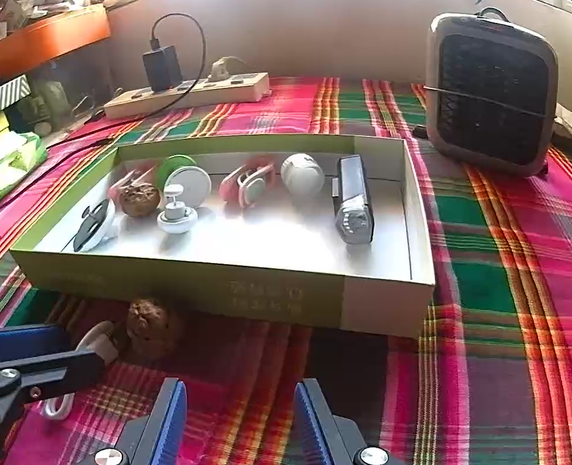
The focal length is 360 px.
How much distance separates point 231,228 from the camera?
0.758 ft

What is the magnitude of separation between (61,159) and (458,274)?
1.502 feet

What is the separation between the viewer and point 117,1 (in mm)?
558

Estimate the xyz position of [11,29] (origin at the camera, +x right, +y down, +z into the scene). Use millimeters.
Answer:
(-444, -388, 416)

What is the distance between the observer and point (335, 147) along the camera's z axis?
0.860 ft

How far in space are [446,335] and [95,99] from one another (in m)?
0.713

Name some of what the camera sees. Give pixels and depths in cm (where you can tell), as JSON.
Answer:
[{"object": "power strip", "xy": [220, 95], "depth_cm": 46.7}, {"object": "cable", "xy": [58, 408]}, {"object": "grey fan heater", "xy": [491, 92], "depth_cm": 24.3}]

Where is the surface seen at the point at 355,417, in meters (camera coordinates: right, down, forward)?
(0.030, 0.072, 0.129)

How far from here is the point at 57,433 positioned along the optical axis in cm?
12.2

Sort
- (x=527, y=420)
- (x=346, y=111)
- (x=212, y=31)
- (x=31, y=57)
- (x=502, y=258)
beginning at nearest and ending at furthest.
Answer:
(x=527, y=420)
(x=502, y=258)
(x=346, y=111)
(x=31, y=57)
(x=212, y=31)

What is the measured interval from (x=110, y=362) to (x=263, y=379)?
0.256 ft

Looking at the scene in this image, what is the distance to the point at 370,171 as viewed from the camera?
0.265 meters

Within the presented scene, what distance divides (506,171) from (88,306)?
1.119 feet

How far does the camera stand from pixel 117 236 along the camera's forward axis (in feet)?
0.777

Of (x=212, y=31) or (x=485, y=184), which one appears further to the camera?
(x=212, y=31)

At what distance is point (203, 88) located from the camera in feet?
1.540

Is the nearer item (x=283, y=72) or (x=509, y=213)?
(x=509, y=213)

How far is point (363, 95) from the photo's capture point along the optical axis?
0.467 m
